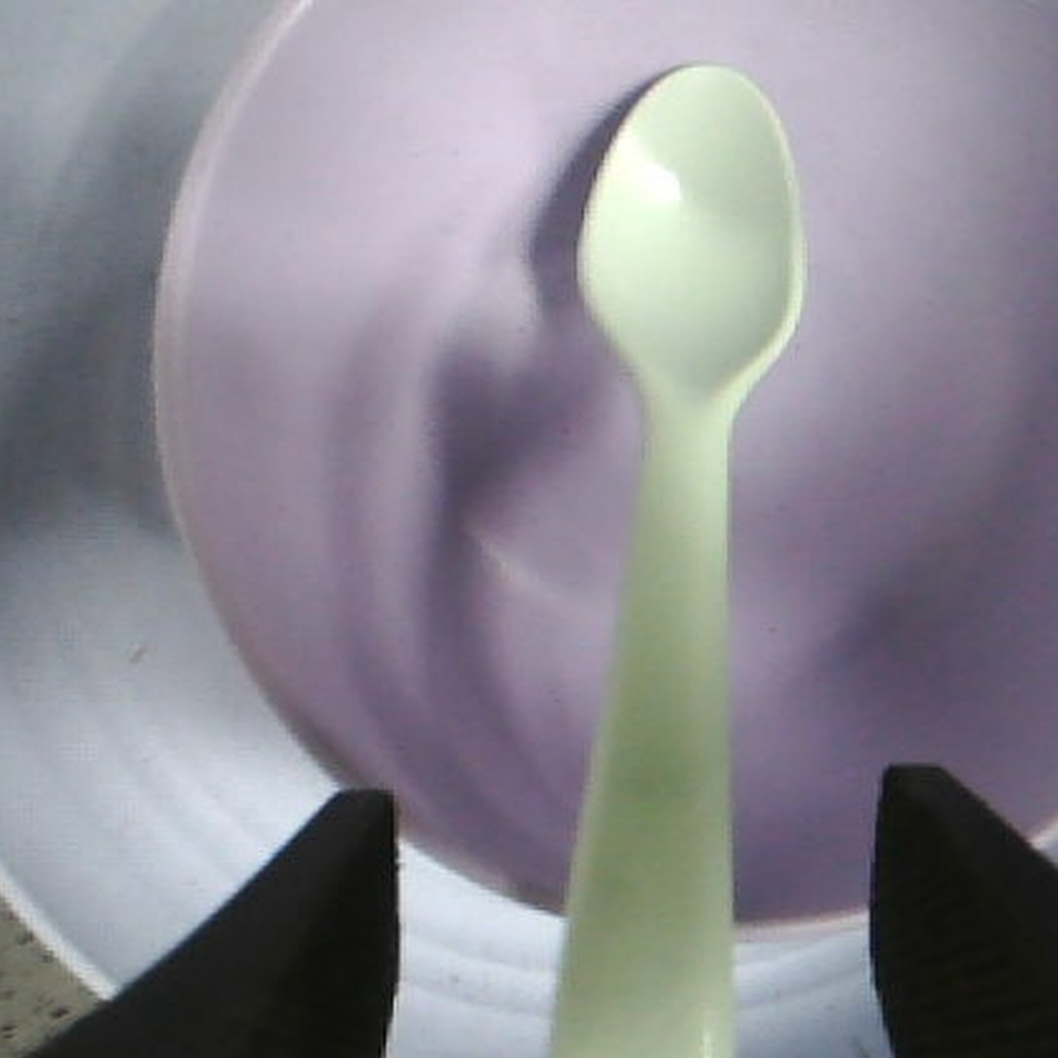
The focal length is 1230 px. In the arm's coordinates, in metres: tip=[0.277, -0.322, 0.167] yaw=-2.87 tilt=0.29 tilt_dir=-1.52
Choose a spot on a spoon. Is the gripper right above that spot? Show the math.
Spoon: at (690, 264)
Going straight down, the gripper lands at: (635, 857)
Gap right in the picture ≈ 0.011 m
Gap up in the picture ≈ 0.063 m
Picture right, in the arm's axes = (cos(yaw), sin(yaw)) = (cos(-2.87), sin(-2.87)) = (-0.963, -0.268)
Picture up, in the arm's axes = (-sin(yaw), cos(yaw)) = (0.268, -0.963)
Move = gap right × picture right + gap up × picture up = 0.011 × (-0.963, -0.268) + 0.063 × (0.268, -0.963) = (0.006, -0.064) m
New position = tip + move = (0.277, -0.322) + (0.006, -0.064) = (0.283, -0.386) m
Distance to move = √(0.006² + (-0.064)²) = 0.064 m
Lined up (within 0.02 m)? 0.064 ≥ 0.02, so no
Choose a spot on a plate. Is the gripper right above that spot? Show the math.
Plate: at (99, 745)
Going straight down, the gripper lands at: (635, 857)
Gap right in the picture ≈ -0.071 m
Gap up in the picture ≈ -0.004 m
Picture right, in the arm's axes = (cos(yaw), sin(yaw)) = (cos(-2.87), sin(-2.87)) = (-0.963, -0.268)
Picture up, in the arm's axes = (-sin(yaw), cos(yaw)) = (0.268, -0.963)
Move = gap right × picture right + gap up × picture up = -0.071 × (-0.963, -0.268) + (-0.004) × (0.268, -0.963) = (0.067, 0.023) m
New position = tip + move = (0.277, -0.322) + (0.067, 0.023) = (0.344, -0.299) m
Distance to move = √(0.067² + 0.023²) = 0.071 m
Lined up (within 0.02 m)? 0.071 ≥ 0.02, so no
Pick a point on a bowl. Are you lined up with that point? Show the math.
Bowl: at (1014, 452)
Going straight down, the gripper lands at: (635, 857)
Gap right in the picture ≈ 0.059 m
Gap up in the picture ≈ 0.039 m
Picture right, in the arm's axes = (cos(yaw), sin(yaw)) = (cos(-2.87), sin(-2.87)) = (-0.963, -0.268)
Picture up, in the arm's axes = (-sin(yaw), cos(yaw)) = (0.268, -0.963)
Move = gap right × picture right + gap up × picture up = 0.059 × (-0.963, -0.268) + 0.039 × (0.268, -0.963) = (-0.046, -0.053) m
New position = tip + move = (0.277, -0.322) + (-0.046, -0.053) = (0.231, -0.375) m
Distance to move = √((-0.046)² + (-0.053)²) = 0.070 m
Lined up (within 0.02 m)? 0.070 ≥ 0.02, so no
